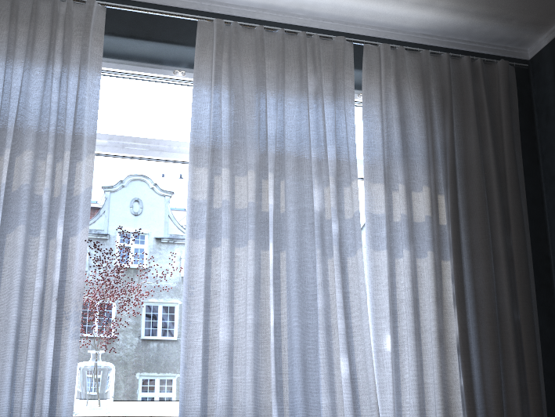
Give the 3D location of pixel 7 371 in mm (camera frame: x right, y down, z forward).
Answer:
(-1105, 670, 2868)

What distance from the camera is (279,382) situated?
3.06 m

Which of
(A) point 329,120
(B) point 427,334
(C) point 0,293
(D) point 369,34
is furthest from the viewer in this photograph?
(D) point 369,34

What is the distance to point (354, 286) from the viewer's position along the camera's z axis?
328 centimetres

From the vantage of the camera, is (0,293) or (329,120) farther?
(329,120)

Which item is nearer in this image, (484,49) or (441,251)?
(441,251)

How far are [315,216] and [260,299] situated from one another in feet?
1.67

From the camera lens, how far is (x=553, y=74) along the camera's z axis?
13.1 feet

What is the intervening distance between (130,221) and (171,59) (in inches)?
36.7

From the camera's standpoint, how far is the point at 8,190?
3046mm

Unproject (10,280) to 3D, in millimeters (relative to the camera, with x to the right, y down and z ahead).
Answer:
(-1123, 303, 2962)

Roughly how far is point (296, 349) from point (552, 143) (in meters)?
1.97

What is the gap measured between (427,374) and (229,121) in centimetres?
155

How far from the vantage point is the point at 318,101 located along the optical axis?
11.7 feet

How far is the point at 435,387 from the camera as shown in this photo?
3.28 m

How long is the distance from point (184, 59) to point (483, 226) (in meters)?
1.84

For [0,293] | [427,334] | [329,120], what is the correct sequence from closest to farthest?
1. [0,293]
2. [427,334]
3. [329,120]

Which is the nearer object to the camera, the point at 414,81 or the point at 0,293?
the point at 0,293

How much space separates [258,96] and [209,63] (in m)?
0.30

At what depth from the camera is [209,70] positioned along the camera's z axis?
11.5ft

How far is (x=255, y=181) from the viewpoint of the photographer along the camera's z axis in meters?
3.38

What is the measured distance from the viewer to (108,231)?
3.53m

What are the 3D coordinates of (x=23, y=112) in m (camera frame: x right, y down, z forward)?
(-1.14, -0.43, 3.18)
